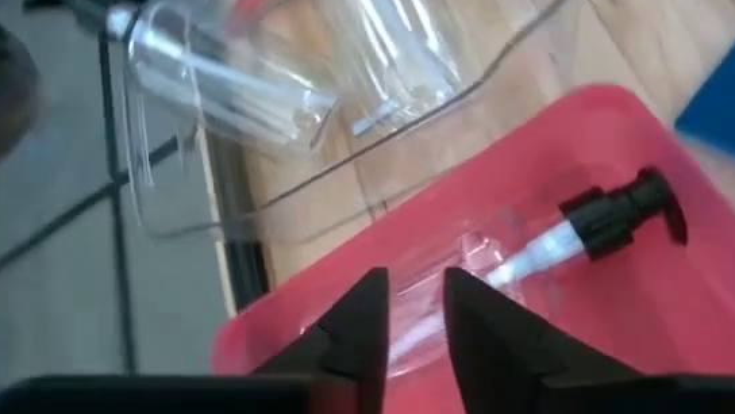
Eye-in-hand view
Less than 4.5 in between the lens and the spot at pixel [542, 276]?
No.
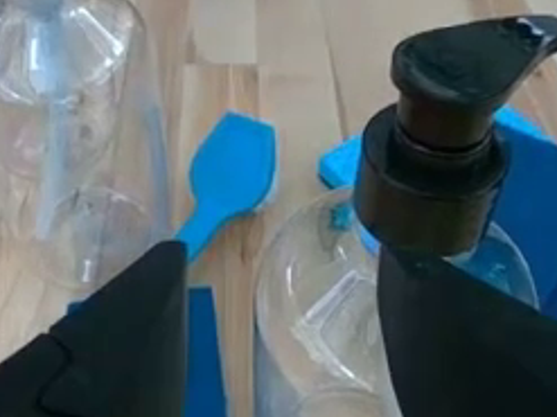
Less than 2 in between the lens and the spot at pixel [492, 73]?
No.
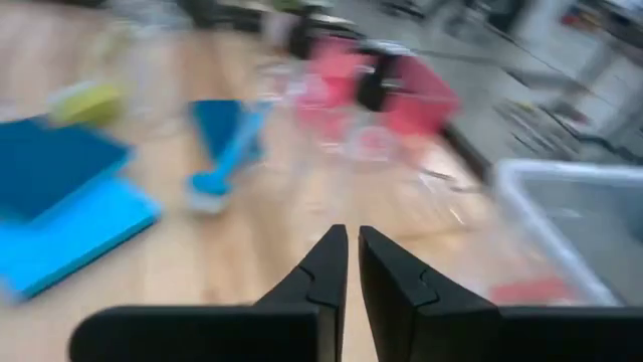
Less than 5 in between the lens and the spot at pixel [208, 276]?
No.
